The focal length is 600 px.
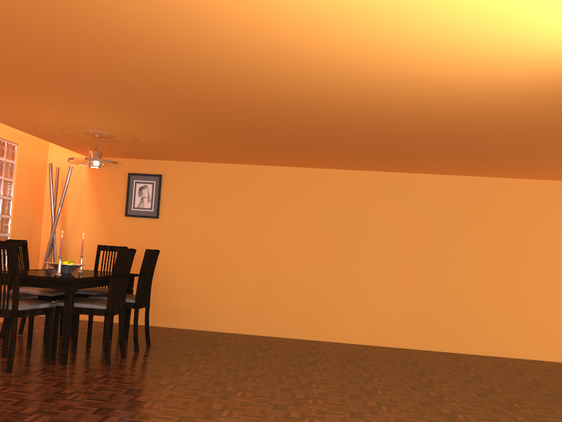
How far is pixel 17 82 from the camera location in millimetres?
3398

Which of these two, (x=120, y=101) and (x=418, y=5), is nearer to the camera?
(x=418, y=5)

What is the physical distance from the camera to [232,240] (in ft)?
19.8

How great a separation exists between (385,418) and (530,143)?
2.18 metres

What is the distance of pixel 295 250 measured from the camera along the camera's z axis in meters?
5.96

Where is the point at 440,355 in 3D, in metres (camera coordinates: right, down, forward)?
(1.49, 1.34, 5.54)

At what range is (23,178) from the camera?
5.83 m

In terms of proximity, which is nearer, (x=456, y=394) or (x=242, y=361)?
(x=456, y=394)

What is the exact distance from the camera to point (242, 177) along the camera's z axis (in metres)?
6.08

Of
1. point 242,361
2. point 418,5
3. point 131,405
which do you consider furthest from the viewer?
point 242,361

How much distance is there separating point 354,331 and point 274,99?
3.13 metres

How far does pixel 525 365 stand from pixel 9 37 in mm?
4783

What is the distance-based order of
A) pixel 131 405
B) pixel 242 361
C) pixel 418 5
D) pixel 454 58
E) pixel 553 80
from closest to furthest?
pixel 418 5
pixel 454 58
pixel 553 80
pixel 131 405
pixel 242 361

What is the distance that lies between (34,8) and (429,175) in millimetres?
4357

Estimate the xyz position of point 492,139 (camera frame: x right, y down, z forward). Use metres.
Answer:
(1.44, -0.48, 4.11)

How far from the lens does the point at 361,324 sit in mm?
5849

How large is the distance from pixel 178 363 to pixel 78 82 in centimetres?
207

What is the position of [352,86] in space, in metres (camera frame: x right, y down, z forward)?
(0.36, -0.63, 3.06)

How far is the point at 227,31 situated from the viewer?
7.89 ft

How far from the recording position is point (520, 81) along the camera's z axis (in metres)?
2.81

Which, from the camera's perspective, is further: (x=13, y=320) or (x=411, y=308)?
(x=411, y=308)

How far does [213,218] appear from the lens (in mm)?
6077

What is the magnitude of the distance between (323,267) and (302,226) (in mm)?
461
